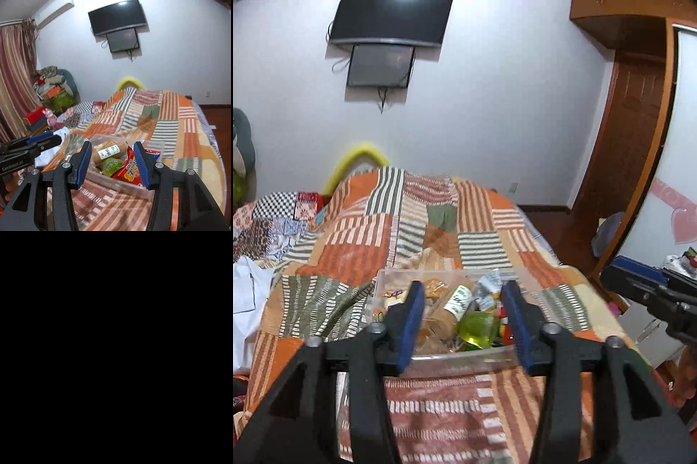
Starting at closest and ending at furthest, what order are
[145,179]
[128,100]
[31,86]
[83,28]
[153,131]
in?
[145,179] → [153,131] → [128,100] → [83,28] → [31,86]

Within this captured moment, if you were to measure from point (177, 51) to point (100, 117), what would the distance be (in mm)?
1324

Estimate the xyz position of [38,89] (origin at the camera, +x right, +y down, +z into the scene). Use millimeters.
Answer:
(-1338, -462, 1539)

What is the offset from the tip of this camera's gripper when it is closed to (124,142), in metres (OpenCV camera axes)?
(0.032, 0.048, 0.222)

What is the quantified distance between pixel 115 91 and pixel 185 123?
4.289 feet

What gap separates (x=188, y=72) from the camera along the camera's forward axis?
121.3 cm

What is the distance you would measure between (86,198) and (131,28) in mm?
1572

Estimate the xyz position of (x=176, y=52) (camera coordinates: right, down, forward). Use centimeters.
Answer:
(81.7, -83.2, 111.8)

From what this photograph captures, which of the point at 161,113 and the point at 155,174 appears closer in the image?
the point at 155,174

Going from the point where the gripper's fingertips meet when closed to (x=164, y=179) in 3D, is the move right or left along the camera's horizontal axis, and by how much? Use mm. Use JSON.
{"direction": "right", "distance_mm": 35}

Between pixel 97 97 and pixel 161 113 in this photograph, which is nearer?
pixel 161 113

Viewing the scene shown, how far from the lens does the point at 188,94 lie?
1.380 metres

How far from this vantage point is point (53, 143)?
151 mm

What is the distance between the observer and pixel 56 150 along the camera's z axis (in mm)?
664

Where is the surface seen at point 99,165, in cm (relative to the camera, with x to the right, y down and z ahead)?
(-4.4, 13.5, 27.2)

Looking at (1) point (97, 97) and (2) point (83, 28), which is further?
(1) point (97, 97)

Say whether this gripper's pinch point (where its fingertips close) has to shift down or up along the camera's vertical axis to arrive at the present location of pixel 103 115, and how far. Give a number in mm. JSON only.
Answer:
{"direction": "up", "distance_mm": 43}

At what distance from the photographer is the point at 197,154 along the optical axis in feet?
0.886

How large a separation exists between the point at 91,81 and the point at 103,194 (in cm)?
165.7

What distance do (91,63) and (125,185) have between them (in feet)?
5.434

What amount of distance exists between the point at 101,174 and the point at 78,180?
207 millimetres

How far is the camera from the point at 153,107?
2.102ft

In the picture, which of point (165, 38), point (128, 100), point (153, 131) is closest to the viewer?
point (153, 131)

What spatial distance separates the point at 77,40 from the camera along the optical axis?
1.336m

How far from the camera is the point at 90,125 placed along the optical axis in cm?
65.6

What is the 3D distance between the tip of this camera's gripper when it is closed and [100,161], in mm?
166

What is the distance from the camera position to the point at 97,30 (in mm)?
1143
